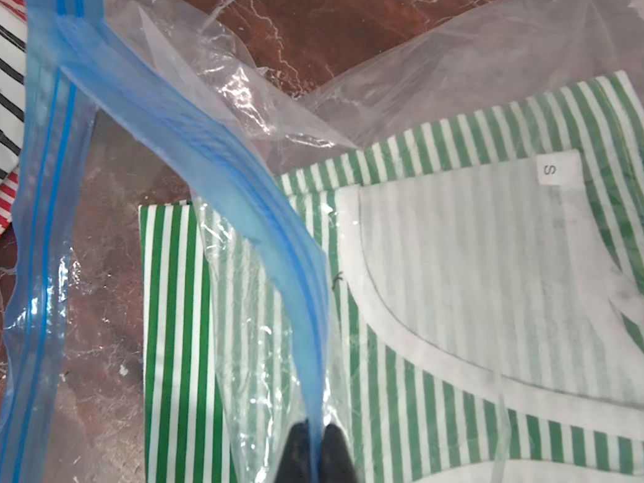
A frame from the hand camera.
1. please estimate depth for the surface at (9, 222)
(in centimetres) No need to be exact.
28 centimetres
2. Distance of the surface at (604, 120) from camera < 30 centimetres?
yes
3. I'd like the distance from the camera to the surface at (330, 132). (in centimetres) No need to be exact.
25 centimetres
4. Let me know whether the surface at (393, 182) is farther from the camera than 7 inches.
yes
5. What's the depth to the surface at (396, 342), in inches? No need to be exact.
9 inches
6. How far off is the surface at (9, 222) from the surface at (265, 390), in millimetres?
209 millimetres
